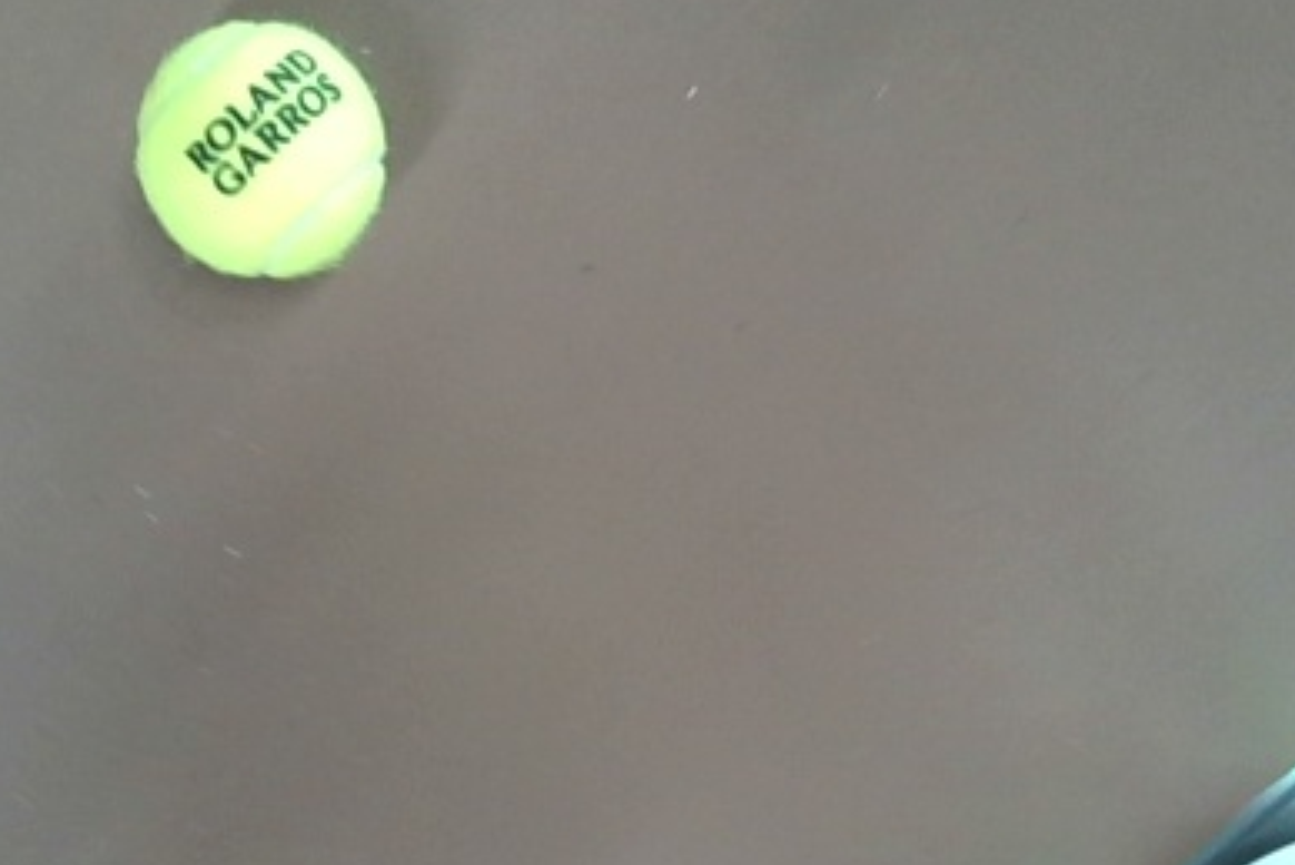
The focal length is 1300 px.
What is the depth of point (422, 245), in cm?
40.9
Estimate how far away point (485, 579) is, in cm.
46.3
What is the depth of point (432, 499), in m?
0.446
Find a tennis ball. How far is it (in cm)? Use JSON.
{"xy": [258, 128], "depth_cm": 33.1}
